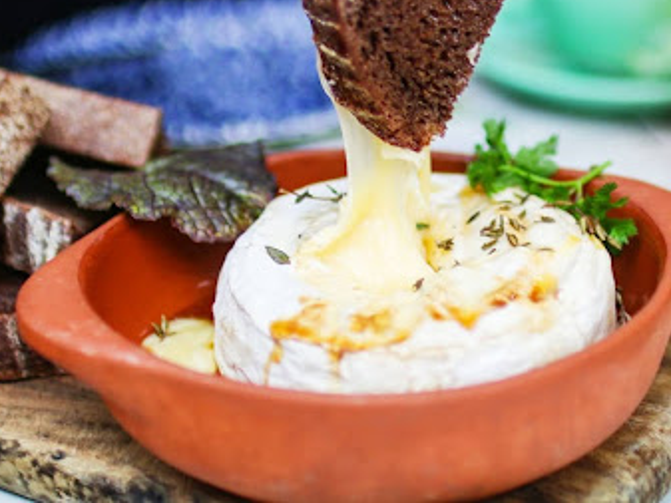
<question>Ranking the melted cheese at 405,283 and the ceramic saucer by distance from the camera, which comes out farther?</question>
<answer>The ceramic saucer</answer>
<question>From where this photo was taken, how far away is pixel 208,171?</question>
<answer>55.6cm</answer>
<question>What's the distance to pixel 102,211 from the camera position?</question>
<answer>54.8cm</answer>
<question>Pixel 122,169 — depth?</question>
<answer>56.6cm</answer>
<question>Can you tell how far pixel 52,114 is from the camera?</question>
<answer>56.8cm</answer>
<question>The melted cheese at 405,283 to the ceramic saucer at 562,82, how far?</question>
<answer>24.2cm</answer>
